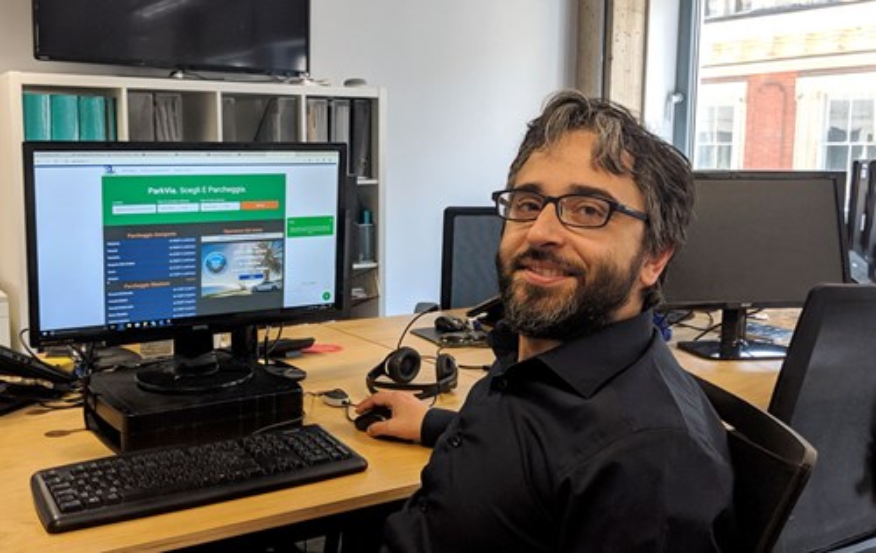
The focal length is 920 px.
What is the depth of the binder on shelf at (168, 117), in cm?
356.9
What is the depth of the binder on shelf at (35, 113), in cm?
323.6
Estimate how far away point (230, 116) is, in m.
3.947
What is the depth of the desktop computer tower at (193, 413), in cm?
160.4
